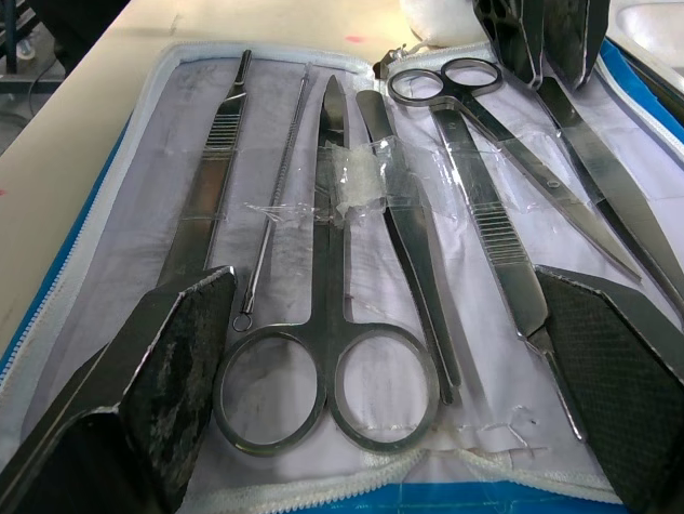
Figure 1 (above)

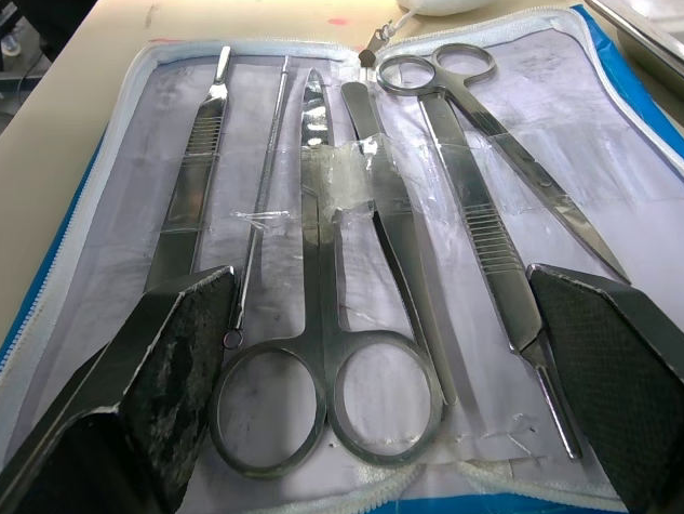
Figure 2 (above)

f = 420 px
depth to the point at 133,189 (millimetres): 122
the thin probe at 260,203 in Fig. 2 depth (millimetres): 118
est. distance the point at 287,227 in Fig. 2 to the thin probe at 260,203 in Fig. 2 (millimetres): 12
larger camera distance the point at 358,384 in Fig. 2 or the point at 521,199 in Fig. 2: point at 521,199 in Fig. 2
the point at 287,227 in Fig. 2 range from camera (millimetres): 113
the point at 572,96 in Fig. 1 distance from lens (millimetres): 152
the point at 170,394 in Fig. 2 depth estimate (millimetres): 67
